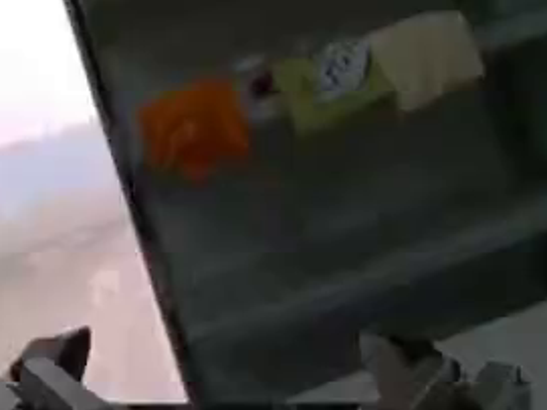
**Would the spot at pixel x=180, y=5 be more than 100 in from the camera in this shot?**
no

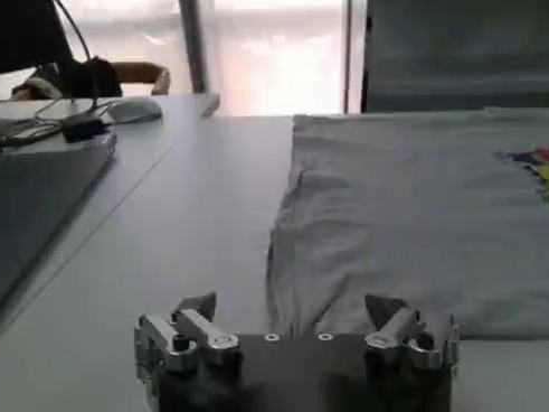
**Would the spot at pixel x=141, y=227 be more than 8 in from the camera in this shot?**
yes

